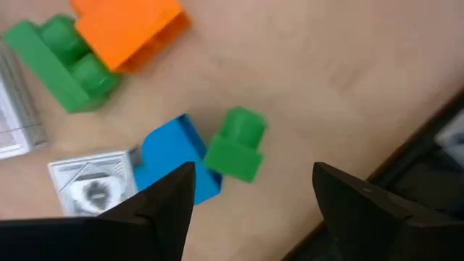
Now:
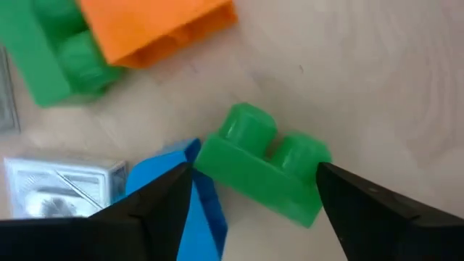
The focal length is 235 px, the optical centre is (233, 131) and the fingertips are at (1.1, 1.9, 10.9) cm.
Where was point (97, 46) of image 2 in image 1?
[99, 61]
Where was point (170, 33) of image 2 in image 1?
[147, 42]
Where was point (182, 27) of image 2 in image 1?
[154, 37]
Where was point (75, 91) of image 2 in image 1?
[91, 97]
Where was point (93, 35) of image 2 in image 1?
[94, 53]
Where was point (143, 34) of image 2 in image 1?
[129, 46]
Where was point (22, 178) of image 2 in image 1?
[63, 175]
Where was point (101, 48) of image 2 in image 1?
[103, 62]
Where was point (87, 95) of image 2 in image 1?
[98, 99]
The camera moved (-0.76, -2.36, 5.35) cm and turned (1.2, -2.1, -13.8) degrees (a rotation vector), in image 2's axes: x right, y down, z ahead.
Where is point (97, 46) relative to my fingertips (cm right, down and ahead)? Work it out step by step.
Match in image 1: (99, 61)
Lens distortion: small
Without the rotation = (99, 61) rotated by (-1.2, 2.1, 13.8) degrees = (130, 39)
Parallax in x = 130 - 97 = 33 px
Pixels from centre = 130 - 233 = -103 px
Depth = (focal length · move right - pixels from centre · move ahead) / parallax = (235 · (-0.76) - (-103) · 5.35) / 33 = (-178.6 - (-551.05)) / 33 = 372.45 / 33 = 11.3 cm
Right of the camera = (x - centre x) · depth / focal length = (97 - 233) · 11.3 / 235 = -6.5 cm
Down from the camera = (y - centre y) · depth / focal length = (46 - 131) · 11.3 / 235 = -4.1 cm
Offset = (right, down, depth) - fingertips = (-6.5, -4.1, 11.3) - (1.1, 1.9, 10.9) = (-7.6, -6.0, 0.4) cm
Is that point where the fingertips would close? no
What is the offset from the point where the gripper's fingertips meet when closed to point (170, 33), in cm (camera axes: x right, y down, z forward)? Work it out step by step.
Match in image 1: (147, 42)
Lens distortion: small
Without the rotation = (147, 42) rotated by (-1.2, 2.1, 13.8) degrees = (180, 32)
Parallax in x = 180 - 170 = 10 px
Pixels from centre = 180 - 233 = -53 px
Depth = (focal length · move right - pixels from centre · move ahead) / parallax = (235 · (-0.76) - (-53) · 5.35) / 10 = (-178.6 - (-283.55)) / 10 = 104.95 / 10 = 10.5 cm
Right of the camera = (x - centre x) · depth / focal length = (170 - 233) · 10.5 / 235 = -2.8 cm
Down from the camera = (y - centre y) · depth / focal length = (33 - 131) · 10.5 / 235 = -4.4 cm
Offset = (right, down, depth) - fingertips = (-2.8, -4.4, 10.5) - (1.1, 1.9, 10.9) = (-3.9, -6.3, -0.4) cm
Is that point where the fingertips would close? no
